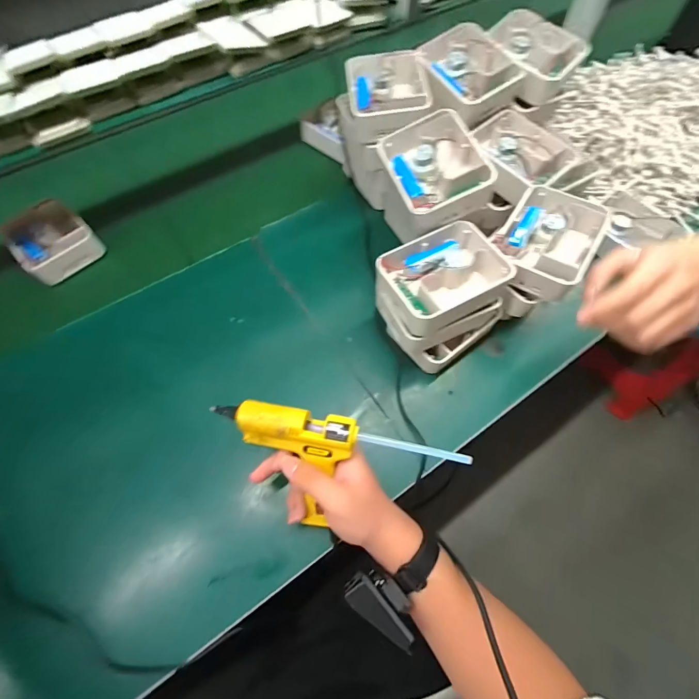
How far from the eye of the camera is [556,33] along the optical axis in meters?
0.493

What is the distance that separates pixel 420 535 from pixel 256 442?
0.187 meters

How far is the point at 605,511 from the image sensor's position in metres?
1.055

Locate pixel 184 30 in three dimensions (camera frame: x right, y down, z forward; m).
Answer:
(-0.385, -0.746, 0.821)

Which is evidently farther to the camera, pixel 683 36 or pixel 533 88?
pixel 683 36

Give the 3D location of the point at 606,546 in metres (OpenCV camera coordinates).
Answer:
(0.740, 0.569, 1.012)

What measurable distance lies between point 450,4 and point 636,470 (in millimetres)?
1434

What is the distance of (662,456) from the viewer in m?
1.065

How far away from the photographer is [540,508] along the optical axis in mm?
1101

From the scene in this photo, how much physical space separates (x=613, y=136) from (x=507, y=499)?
3.248 feet

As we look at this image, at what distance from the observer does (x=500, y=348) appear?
0.483m

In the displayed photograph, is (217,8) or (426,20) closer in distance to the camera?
(217,8)

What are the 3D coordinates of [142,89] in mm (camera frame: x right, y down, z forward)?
(-425, -533, 720)

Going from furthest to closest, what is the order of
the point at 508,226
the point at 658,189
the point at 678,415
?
the point at 678,415, the point at 658,189, the point at 508,226

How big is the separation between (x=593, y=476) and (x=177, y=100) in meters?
1.503

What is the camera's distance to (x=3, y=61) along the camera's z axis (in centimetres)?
74.9

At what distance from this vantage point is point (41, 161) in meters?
0.682

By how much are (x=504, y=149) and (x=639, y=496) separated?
1.122m

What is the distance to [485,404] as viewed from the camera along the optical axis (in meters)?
0.451

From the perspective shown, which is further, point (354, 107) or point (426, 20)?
point (426, 20)

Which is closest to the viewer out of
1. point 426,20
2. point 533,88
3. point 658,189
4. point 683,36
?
point 533,88

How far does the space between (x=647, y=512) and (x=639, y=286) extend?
3.599 feet

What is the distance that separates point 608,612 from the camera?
939 mm
